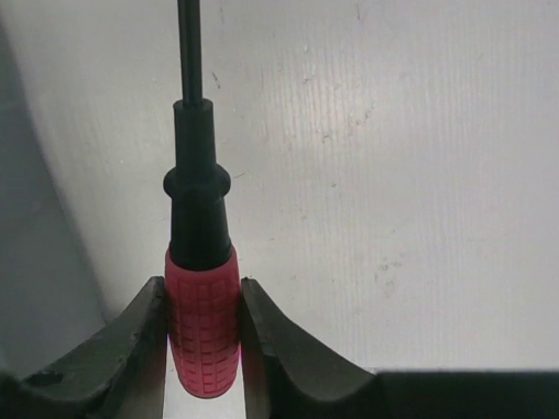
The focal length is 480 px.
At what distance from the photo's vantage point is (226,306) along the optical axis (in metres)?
0.136

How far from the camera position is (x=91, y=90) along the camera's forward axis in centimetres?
31.3

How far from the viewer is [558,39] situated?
1.089 feet

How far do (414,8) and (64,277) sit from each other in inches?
11.29

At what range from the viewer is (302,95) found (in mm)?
328

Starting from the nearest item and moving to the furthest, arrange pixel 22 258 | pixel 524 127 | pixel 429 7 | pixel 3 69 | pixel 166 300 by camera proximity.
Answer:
pixel 166 300 → pixel 22 258 → pixel 3 69 → pixel 429 7 → pixel 524 127

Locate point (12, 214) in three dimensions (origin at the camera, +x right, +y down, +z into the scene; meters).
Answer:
(-0.153, 0.003, 0.253)

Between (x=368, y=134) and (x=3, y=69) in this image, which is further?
(x=368, y=134)

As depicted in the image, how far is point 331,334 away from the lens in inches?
15.45

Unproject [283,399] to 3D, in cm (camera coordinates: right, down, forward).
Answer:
(0.0, 2.6, 6.5)

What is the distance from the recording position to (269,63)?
31.9 cm

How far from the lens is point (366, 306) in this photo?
1.267 feet

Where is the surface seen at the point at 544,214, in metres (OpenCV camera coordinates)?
(0.188, 0.004, 0.372)

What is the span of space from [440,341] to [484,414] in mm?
397

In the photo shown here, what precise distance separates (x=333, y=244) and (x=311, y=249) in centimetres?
1.7

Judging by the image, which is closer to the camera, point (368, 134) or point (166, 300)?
point (166, 300)

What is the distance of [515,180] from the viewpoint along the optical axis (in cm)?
36.2

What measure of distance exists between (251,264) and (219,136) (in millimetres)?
101

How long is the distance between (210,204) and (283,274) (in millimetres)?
255

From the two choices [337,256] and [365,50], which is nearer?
[365,50]

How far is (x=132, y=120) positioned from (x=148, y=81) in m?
0.029

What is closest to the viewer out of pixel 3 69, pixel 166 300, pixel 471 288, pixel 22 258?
pixel 166 300

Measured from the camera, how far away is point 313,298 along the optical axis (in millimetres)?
380
